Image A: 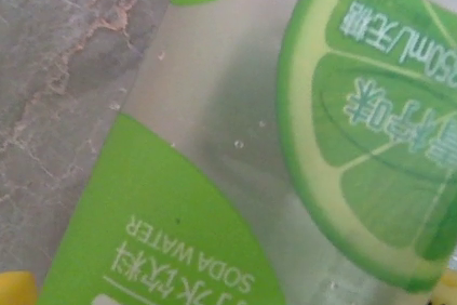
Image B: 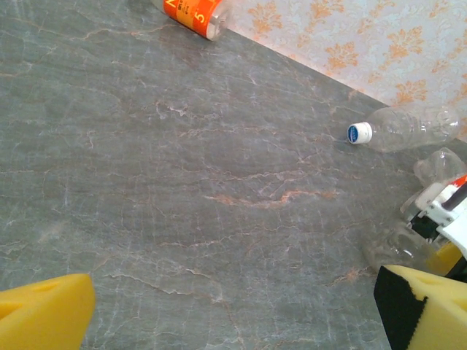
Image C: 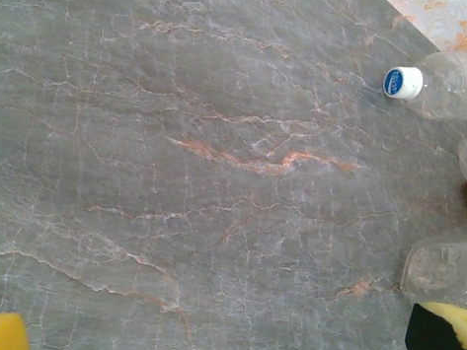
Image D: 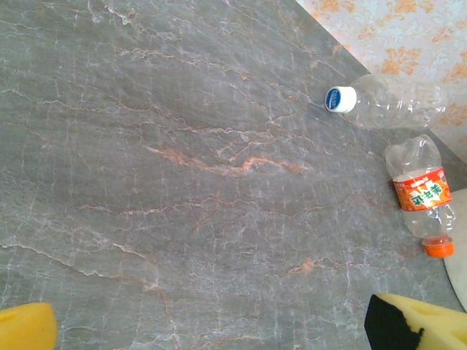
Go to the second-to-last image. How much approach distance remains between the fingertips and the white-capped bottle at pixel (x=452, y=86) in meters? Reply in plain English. 0.305 m or so.
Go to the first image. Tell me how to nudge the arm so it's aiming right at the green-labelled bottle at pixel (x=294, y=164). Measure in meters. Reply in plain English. Needs 0.011 m right and 0.043 m up to point at the green-labelled bottle at pixel (x=294, y=164).
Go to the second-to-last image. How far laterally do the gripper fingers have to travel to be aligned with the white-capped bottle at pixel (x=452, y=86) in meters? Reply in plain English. Around 0.226 m right.
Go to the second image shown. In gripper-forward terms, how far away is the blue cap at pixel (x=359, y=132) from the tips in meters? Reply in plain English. Looks like 0.328 m.
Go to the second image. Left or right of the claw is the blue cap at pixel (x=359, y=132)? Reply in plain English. My answer: right.
